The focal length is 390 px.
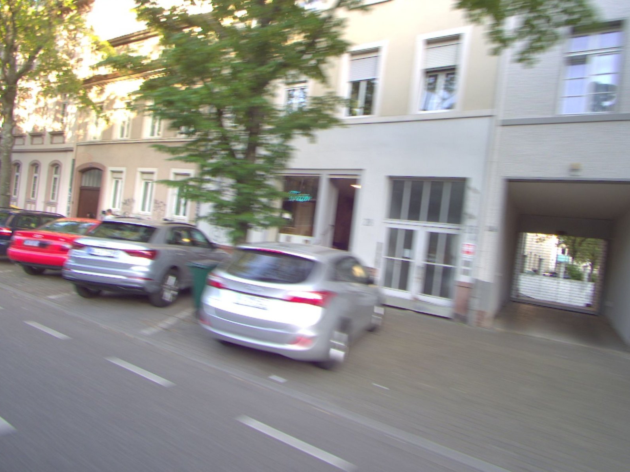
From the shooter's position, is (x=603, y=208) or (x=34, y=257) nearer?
(x=34, y=257)

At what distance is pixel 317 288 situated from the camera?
4.51 meters

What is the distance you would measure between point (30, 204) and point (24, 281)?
16.3 metres

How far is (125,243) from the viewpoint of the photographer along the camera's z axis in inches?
265

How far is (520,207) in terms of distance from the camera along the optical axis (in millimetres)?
13417

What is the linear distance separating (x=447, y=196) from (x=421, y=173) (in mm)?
883

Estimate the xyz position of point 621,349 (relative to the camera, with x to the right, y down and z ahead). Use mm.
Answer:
(6503, 2326, 8117)

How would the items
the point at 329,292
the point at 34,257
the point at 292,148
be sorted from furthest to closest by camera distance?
the point at 34,257 > the point at 292,148 > the point at 329,292

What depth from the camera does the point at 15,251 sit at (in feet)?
27.7

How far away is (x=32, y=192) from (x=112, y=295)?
60.7 feet

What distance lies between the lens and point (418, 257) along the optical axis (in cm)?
1035

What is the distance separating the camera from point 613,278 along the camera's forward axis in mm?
12163

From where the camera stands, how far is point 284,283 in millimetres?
4507

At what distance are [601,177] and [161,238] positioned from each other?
9.08m

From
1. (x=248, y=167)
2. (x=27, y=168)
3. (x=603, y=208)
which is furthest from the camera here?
(x=27, y=168)

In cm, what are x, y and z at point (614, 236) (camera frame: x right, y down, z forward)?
(995, 1, 1281)

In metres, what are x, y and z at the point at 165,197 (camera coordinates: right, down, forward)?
(-5.98, -1.47, 15.61)

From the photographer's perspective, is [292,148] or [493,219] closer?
[292,148]

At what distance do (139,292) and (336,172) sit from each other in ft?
22.0

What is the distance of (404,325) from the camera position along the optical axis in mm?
8271

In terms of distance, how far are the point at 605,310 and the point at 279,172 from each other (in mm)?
12583

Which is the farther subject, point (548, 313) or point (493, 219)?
point (548, 313)

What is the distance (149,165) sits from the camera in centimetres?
1632
